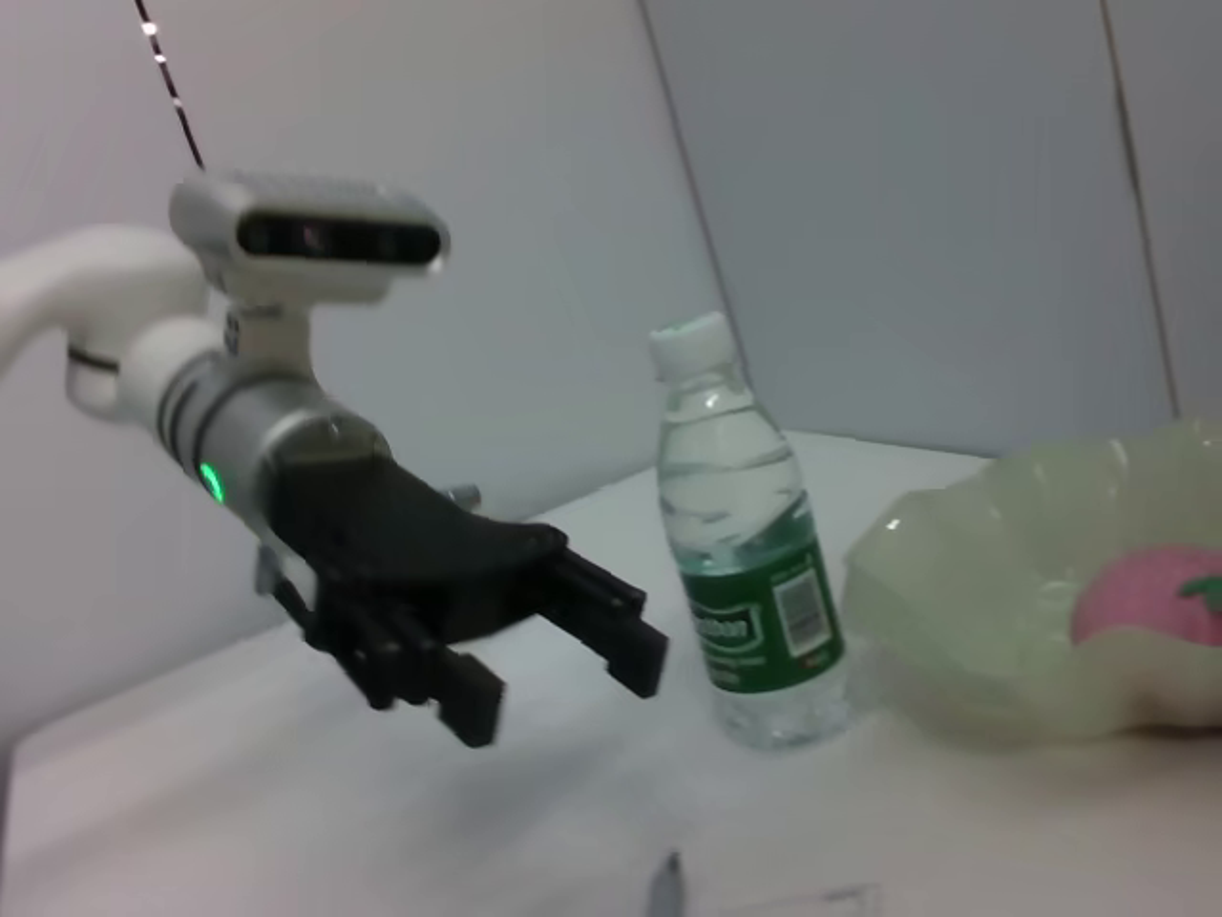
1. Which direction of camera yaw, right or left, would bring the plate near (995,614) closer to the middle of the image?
Right
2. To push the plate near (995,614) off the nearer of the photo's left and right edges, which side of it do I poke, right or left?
Left
